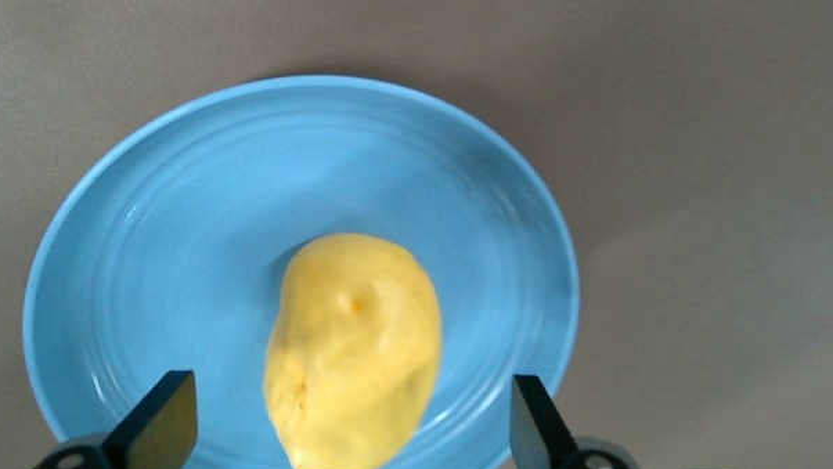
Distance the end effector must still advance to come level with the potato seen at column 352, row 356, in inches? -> About 0.5 inches
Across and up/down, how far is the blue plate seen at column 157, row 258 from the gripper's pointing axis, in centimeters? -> Left: 7.5 centimeters, up: 3.1 centimeters
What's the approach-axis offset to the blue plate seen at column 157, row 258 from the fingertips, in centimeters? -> About 3.6 centimeters
